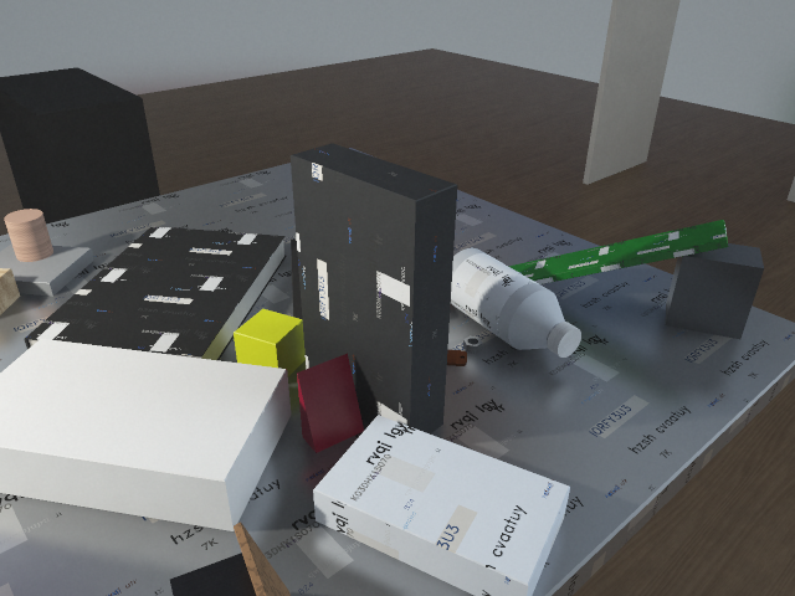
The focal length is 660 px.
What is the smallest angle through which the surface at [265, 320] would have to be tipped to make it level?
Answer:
~0°.
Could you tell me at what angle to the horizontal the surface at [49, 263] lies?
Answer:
~2°.
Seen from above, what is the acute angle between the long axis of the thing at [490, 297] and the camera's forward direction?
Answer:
~35°.
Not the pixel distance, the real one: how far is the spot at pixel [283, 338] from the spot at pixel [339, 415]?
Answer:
~9.3 centimeters.
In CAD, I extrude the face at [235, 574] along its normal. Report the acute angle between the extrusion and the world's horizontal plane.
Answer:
~90°.
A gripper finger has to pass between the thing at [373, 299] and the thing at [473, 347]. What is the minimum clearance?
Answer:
~9.4 centimeters.
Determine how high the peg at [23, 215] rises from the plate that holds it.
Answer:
~4.8 centimeters.
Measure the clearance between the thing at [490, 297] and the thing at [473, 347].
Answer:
~1.3 centimeters.
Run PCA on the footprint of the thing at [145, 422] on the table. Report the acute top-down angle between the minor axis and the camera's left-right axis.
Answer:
~80°.
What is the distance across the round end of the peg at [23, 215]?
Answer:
~3.9 centimeters.
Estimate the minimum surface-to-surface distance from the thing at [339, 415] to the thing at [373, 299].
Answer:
~0.5 centimeters.
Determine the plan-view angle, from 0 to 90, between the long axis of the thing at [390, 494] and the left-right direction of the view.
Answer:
~29°.
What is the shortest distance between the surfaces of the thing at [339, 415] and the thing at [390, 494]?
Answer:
~2.0 centimeters.
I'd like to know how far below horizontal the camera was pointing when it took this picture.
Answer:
~31°.
